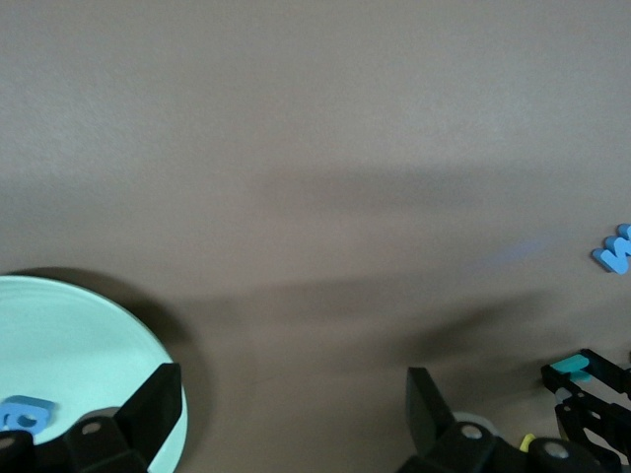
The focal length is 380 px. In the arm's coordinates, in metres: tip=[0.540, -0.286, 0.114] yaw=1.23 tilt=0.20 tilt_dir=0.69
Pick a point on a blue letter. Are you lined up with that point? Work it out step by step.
Blue letter: pixel (23, 414)
Where the gripper would land: (276, 295)
Error right in the image ~ -0.174 m
Error up in the image ~ -0.067 m
Image right, in the arm's axes = (cos(yaw), sin(yaw)) = (cos(1.23), sin(1.23)) = (0.334, 0.942)
Image up, in the arm's axes = (-sin(yaw), cos(yaw)) = (-0.942, 0.334)
Move = error right * image right + error up * image up = -0.174 * (0.334, 0.942) + (-0.067) * (-0.942, 0.334) = (0.005, -0.186) m
New position = tip + move = (0.540, -0.286) + (0.005, -0.186) = (0.545, -0.472) m
Distance to move = sqrt(0.005**2 + (-0.186)**2) = 0.186 m
Lined up (within 0.02 m)? 0.186 >= 0.02, so no
